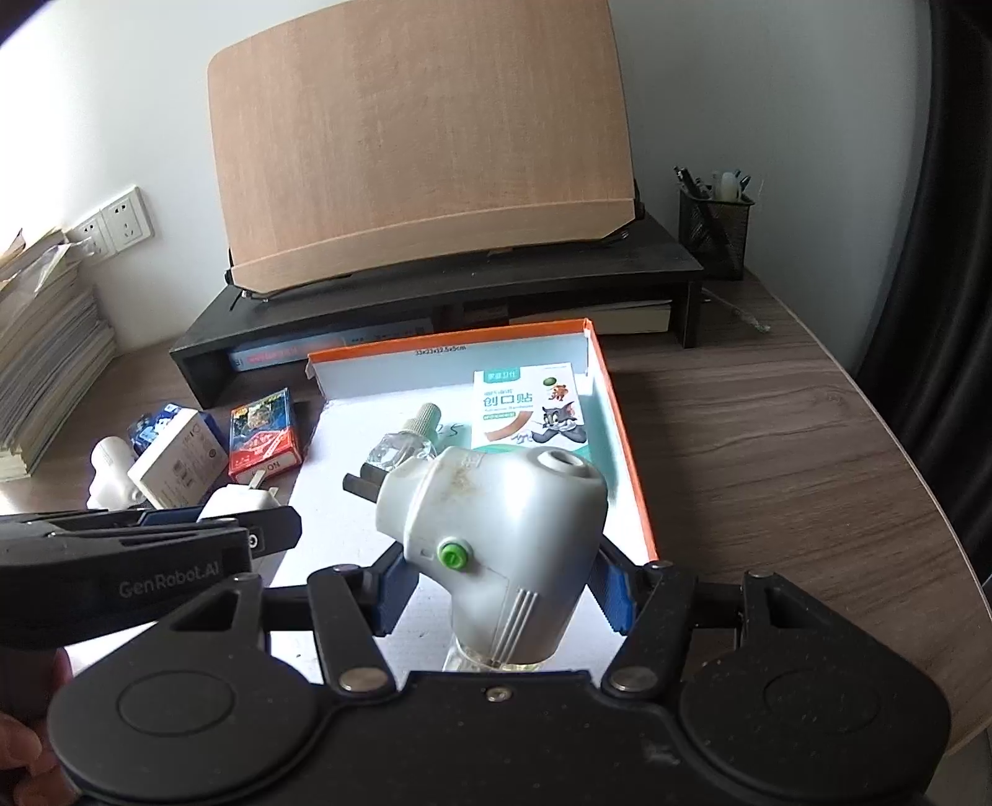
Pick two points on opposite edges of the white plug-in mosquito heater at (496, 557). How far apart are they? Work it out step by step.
True span ≈ 4.8 cm
Edges: (405, 557), (595, 557)
Span in the image = 595 - 405 = 190 px
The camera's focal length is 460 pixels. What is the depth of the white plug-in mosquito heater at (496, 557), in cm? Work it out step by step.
Depth = focal length · true span / span in the image = 460 · 4.8 / 190 = 11.6 cm
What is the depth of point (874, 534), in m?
0.219
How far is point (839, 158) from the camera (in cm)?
41.4
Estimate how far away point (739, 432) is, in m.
0.301
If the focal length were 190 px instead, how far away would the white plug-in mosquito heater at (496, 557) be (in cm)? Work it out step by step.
Depth = focal length · true span / span in the image = 190 · 4.8 / 190 = 4.8 cm
